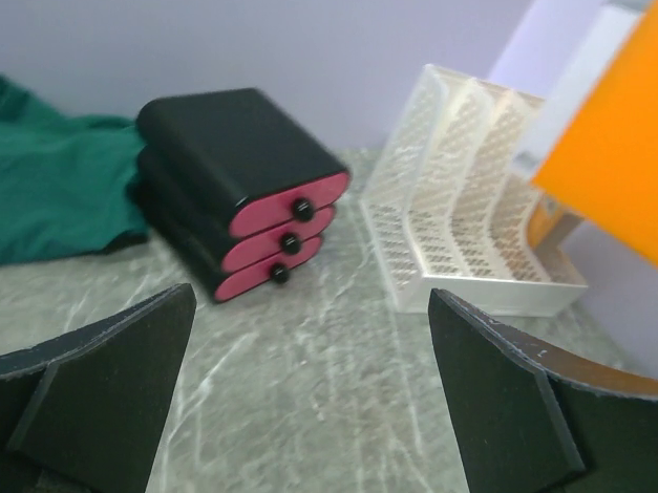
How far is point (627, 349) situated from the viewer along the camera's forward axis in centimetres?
74.1

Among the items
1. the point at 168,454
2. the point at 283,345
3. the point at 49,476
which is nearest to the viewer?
the point at 49,476

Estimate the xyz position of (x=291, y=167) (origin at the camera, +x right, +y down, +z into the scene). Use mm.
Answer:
(-43, -91, 472)

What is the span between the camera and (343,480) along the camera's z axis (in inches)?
17.10

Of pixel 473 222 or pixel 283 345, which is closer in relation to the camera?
pixel 283 345

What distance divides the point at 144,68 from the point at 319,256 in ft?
1.279

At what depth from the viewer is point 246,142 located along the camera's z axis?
18.77 inches

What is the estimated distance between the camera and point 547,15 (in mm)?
816

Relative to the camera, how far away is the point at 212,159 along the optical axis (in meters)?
0.438

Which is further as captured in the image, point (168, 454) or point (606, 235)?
point (606, 235)

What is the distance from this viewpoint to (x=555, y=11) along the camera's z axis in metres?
0.801

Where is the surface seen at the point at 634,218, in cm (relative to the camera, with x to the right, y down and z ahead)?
(31.9, -2.9, 42.6)

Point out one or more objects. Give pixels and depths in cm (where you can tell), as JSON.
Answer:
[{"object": "slotted rack", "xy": [465, 202]}, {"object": "drawer box", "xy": [235, 150], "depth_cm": 45.9}]

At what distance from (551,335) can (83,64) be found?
85.0cm

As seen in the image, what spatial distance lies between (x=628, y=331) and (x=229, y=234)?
75.0cm

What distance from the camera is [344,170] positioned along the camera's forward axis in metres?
0.515

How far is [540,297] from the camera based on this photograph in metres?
0.670

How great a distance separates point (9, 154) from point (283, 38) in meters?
0.431
